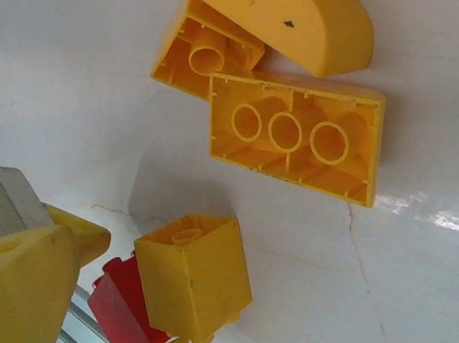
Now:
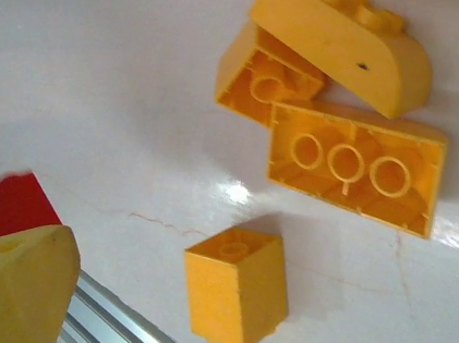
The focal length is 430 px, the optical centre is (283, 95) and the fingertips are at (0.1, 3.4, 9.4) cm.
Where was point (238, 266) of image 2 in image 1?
[186, 250]
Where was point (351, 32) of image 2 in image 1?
out of view
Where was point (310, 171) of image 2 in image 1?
[251, 144]
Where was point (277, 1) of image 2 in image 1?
out of view
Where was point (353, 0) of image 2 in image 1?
out of view
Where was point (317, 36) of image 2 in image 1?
out of view
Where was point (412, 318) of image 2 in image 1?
[369, 294]
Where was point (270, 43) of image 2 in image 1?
[203, 10]
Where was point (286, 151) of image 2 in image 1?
[226, 125]
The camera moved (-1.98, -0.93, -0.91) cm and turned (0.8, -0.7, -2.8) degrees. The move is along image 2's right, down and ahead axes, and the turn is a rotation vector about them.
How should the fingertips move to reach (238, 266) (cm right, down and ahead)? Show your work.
Same point in image 1: (186, 250)
Lens distortion: small
Without the rotation = (186, 250) rotated by (-0.8, 0.7, 2.8) degrees = (183, 252)
Parallax in x = 183 - 238 = -55 px
Pixels from centre = 183 - 283 = -100 px
Depth = (focal length * move right - pixels from centre * move ahead) / parallax = (430 * (-1.98) - (-100) * (-0.91)) / (-55) = (-851.4 - 91) / (-55) = -942.4 / (-55) = 17.1 cm
Right of the camera = (x - centre x) * depth / focal length = (238 - 283) * 17.1 / 430 = -1.8 cm
Down from the camera = (y - centre y) * depth / focal length = (266 - 95) * 17.1 / 430 = 6.8 cm
Offset = (right, down, depth) - fingertips = (-1.8, 6.8, 17.1) - (0.1, 3.4, 9.4) = (-1.9, 3.4, 7.7) cm
Between the fingers? no
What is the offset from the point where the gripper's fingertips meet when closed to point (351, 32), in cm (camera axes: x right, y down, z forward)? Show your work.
Same point in image 1: out of view, so can't triangulate
Estimated depth ~ 13.0 cm
Right of the camera = (x - centre x) * depth / focal length = (351 - 283) * 13.0 / 430 = 2.1 cm
Down from the camera = (y - centre y) * depth / focal length = (32 - 95) * 13.0 / 430 = -1.9 cm
Offset = (right, down, depth) - fingertips = (2.1, -1.9, 13.0) - (0.1, 3.4, 9.4) = (2.0, -5.3, 3.6) cm
Between the fingers? no
